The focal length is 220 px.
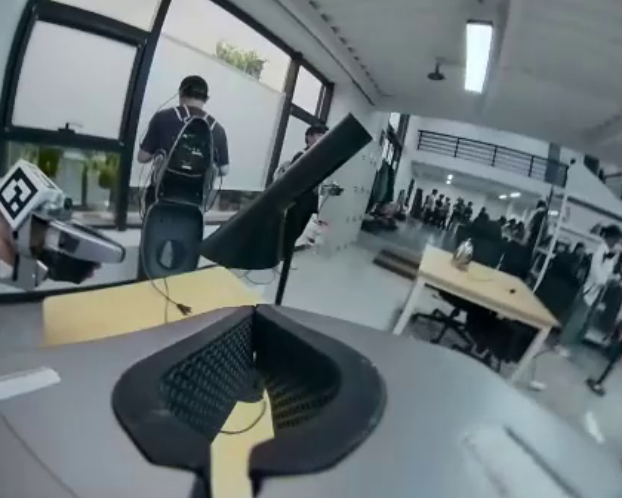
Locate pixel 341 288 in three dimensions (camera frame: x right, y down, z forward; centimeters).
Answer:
(35.3, 45.5, 268.9)

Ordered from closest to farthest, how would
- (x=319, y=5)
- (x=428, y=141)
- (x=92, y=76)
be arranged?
(x=92, y=76)
(x=319, y=5)
(x=428, y=141)

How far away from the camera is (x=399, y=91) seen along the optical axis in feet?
10.504

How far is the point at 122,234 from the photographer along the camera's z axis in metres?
1.375

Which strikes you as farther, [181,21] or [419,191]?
[419,191]

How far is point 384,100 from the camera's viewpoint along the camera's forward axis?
3.569 m

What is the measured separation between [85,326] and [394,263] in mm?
3855

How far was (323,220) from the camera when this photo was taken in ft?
10.666

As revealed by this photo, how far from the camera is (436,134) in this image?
176.06 inches

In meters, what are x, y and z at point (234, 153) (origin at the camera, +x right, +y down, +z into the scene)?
(-0.790, -1.006, 2.116)

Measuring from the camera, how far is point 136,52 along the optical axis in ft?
2.821

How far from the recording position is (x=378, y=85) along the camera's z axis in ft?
10.408

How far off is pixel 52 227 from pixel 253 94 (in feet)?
7.933

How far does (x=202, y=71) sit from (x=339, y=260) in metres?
2.995

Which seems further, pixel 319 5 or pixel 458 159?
pixel 458 159

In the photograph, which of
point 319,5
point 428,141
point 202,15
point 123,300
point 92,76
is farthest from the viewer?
point 428,141

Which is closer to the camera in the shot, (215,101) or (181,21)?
(181,21)

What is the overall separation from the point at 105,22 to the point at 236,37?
1254mm

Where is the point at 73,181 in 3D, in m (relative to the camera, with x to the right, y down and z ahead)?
(-1.693, -0.397, 0.987)

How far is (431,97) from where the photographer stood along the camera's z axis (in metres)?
3.056

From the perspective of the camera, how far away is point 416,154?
4789 mm

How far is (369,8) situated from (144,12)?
2016 millimetres

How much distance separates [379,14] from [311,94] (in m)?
1.518
